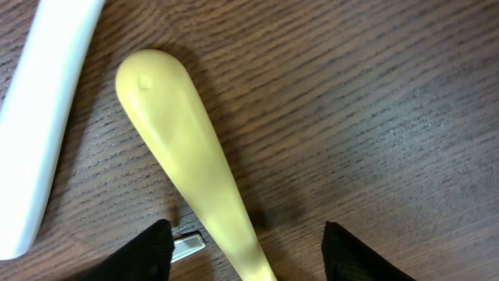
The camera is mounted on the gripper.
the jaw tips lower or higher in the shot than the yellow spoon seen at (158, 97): Lower
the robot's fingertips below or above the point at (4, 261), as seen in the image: Above
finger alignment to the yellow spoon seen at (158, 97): Left by 2.6 cm, up by 5.2 cm
